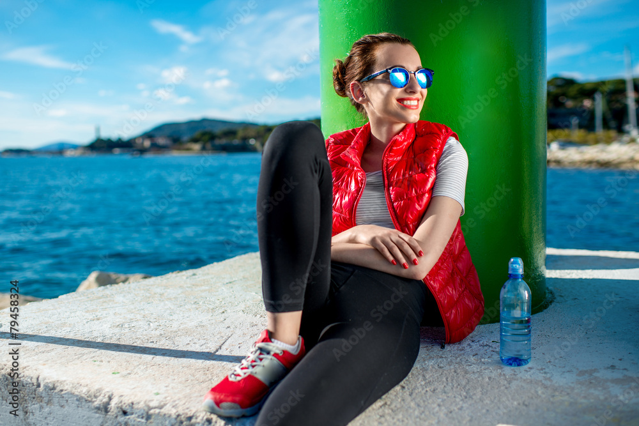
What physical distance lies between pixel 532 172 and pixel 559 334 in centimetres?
103

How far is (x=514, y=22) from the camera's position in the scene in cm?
287

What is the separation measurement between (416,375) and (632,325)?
1.49 meters

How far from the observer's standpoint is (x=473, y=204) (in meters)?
2.89

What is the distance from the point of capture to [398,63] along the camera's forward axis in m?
2.48

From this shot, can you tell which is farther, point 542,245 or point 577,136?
point 577,136

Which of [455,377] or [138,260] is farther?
[138,260]

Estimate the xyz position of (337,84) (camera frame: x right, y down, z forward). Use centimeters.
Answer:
(11, -78, 288)

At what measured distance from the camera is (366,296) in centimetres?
207

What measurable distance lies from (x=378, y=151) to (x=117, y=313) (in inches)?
81.1

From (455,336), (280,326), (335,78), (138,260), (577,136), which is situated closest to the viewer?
(280,326)

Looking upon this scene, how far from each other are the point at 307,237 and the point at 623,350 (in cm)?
176

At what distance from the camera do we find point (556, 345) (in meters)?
2.45

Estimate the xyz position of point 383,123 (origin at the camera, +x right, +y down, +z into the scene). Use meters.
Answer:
(0.35, -0.49, 2.61)

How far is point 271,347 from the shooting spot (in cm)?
191

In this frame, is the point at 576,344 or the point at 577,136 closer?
the point at 576,344

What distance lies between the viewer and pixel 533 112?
3.02m

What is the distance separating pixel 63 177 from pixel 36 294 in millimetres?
76600

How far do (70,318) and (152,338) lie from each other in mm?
768

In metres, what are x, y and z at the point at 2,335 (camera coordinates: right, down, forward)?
(-1.86, 0.72, 2.77)

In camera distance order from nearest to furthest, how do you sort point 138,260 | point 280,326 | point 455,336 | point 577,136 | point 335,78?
1. point 280,326
2. point 455,336
3. point 335,78
4. point 138,260
5. point 577,136

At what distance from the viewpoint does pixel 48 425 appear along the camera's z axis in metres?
2.22

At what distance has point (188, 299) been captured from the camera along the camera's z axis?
3.53 m
